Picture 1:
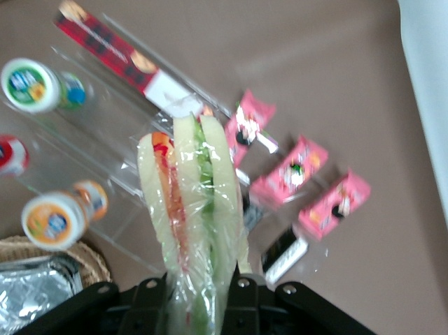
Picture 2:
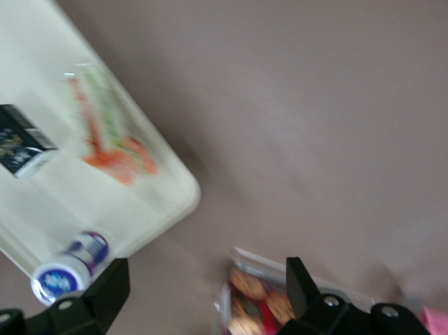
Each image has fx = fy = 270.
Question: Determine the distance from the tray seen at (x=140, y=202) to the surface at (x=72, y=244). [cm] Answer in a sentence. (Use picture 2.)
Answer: Going straight from the tray seen at (x=140, y=202) to the surface at (x=72, y=244) covers 10.2 cm.

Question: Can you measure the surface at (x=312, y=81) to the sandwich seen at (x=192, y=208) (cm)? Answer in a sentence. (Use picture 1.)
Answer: Measured in 3D, the distance from the surface at (x=312, y=81) to the sandwich seen at (x=192, y=208) is 41.4 cm.

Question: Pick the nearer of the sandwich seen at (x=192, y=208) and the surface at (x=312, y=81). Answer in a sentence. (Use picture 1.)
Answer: From the camera's viewpoint, the closer of the sandwich seen at (x=192, y=208) and the surface at (x=312, y=81) is the sandwich seen at (x=192, y=208).

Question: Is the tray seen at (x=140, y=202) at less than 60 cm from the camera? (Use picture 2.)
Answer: Yes.

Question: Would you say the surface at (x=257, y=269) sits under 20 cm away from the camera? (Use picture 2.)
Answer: No.

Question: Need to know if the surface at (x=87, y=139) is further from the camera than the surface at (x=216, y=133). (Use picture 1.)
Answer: Yes.

